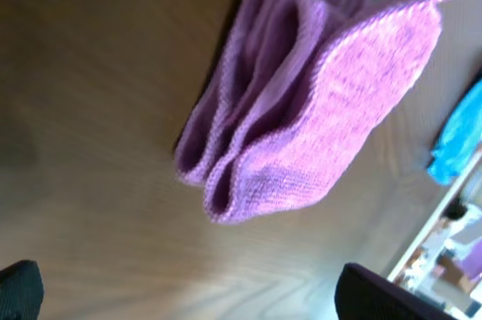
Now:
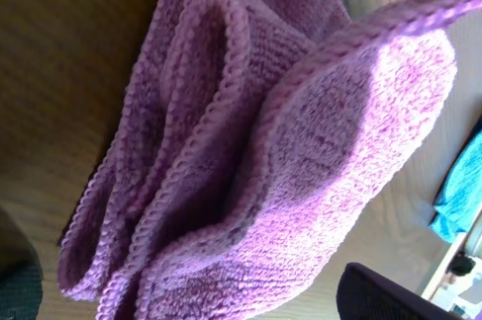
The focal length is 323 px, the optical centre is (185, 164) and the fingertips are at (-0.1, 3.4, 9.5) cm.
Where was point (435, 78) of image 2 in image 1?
[425, 35]
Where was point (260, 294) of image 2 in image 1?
[294, 193]
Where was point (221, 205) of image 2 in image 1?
[280, 120]
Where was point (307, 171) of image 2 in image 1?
[332, 102]
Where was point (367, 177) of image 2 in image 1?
[372, 109]
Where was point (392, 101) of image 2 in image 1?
[393, 52]
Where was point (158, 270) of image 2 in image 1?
[243, 160]
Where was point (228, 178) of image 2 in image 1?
[286, 104]
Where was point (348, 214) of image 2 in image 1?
[357, 139]
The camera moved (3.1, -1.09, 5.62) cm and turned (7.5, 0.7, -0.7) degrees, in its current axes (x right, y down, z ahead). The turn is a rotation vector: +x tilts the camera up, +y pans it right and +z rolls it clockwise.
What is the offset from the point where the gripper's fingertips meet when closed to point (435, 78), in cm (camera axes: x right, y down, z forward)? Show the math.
In image 1: (425, 35)
Lens distortion: small
Corrected for the turn = (425, 35) rotated by (-7.5, -0.7, 0.7) degrees = (411, 85)
Disparity in x = 411 − 435 = -24 px
Pixels from centre = 411 − 185 = 226 px
Depth = (focal length × move right − pixels from centre × move ahead) / disparity = (323 × 3.1 − 226 × 5.62) / (-24) = (1001.3 − 1270.12) / (-24) = -268.82 / (-24) = 11.2 cm
Right of the camera = (x − centre x) × depth / focal length = (435 − 185) × 11.2 / 323 = 8.7 cm
Down from the camera = (y − centre y) × depth / focal length = (78 − 164) × 11.2 / 323 = -3.0 cm
Offset = (right, down, depth) − fingertips = (8.7, -3.0, 11.2) − (-0.1, 3.4, 9.5) = (8.8, -6.4, 1.7) cm
Is that point where the fingertips would close? no
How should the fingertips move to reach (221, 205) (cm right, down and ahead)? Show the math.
In image 1: (280, 120)
Lens distortion: small
Corrected for the turn = (280, 120) rotated by (-7.5, -0.7, 0.7) degrees = (275, 164)
Disparity in x = 275 − 221 = 54 px
Pixels from centre = 275 − 185 = 90 px
Depth = (focal length × move right − pixels from centre × move ahead) / disparity = (323 × 3.1 − 90 × 5.62) / 54 = (1001.3 − 505.8) / 54 = 495.5 / 54 = 9.2 cm
Right of the camera = (x − centre x) × depth / focal length = (221 − 185) × 9.2 / 323 = 1.0 cm
Down from the camera = (y − centre y) × depth / focal length = (205 − 164) × 9.2 / 323 = 1.2 cm
Offset = (right, down, depth) − fingertips = (1.0, 1.2, 9.2) − (-0.1, 3.4, 9.5) = (1.1, -2.2, -0.3) cm
Is that point where the fingertips would close? no
